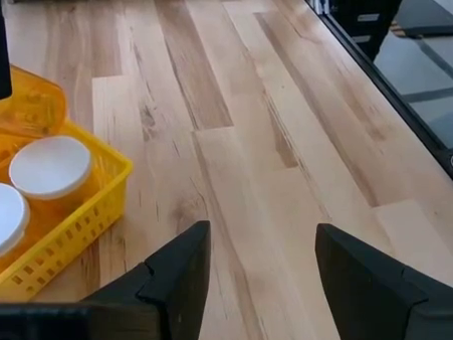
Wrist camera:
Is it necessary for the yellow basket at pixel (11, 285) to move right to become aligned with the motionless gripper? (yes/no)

yes

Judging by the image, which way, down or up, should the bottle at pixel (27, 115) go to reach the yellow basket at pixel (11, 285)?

down

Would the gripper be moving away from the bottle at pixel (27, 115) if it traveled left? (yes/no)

no

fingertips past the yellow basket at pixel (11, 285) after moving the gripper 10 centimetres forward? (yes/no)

yes

